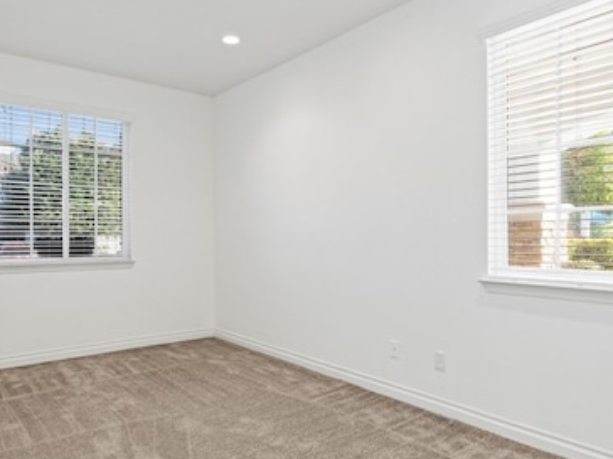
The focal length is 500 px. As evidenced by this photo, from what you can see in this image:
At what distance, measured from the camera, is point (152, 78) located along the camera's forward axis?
5071 millimetres

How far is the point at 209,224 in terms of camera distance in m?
5.70

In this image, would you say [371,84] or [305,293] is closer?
[371,84]

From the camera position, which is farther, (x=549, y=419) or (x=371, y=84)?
(x=371, y=84)

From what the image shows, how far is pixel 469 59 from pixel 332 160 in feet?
4.49

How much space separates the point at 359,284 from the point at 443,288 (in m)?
0.79

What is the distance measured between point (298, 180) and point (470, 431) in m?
2.48

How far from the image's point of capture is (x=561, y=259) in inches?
107

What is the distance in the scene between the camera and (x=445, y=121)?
10.4 feet

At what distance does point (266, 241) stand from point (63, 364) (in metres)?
2.20

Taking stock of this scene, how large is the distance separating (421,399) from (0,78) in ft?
14.4

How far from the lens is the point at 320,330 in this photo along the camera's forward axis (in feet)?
13.8

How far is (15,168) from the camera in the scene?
4479mm

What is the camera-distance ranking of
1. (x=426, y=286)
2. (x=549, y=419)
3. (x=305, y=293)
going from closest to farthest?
1. (x=549, y=419)
2. (x=426, y=286)
3. (x=305, y=293)

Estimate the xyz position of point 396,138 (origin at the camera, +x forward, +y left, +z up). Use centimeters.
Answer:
(350, -63, 63)

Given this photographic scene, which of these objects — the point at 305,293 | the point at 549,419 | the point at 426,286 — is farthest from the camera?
the point at 305,293

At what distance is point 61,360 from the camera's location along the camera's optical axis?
459 centimetres

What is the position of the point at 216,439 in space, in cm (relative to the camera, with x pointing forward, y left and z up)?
(282, 52, -122)

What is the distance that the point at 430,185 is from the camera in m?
3.26

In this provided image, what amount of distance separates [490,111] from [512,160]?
0.32 metres

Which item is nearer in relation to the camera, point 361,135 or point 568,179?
point 568,179

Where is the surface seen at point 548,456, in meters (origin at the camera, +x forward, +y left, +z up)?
(2.58, -1.27, -1.20)

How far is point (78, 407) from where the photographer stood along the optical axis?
336 centimetres
